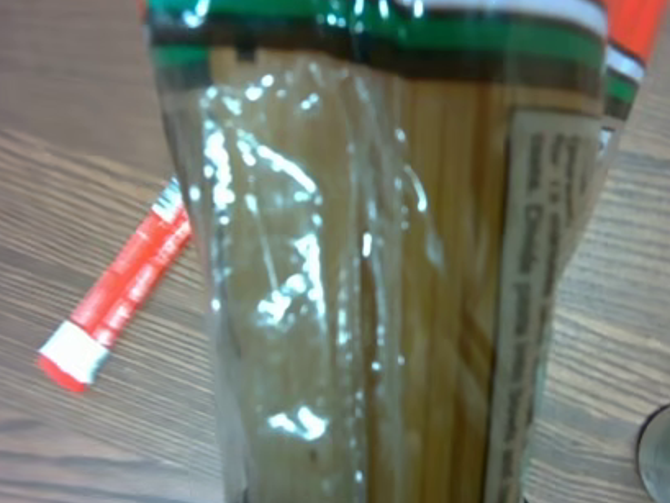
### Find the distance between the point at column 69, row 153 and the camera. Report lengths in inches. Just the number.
14.2

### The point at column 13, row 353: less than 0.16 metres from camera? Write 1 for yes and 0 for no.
0

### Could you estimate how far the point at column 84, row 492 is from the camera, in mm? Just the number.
328

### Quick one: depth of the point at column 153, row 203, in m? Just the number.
0.349

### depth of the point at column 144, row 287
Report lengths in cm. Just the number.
33.3

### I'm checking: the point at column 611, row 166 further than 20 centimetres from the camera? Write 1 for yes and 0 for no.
1

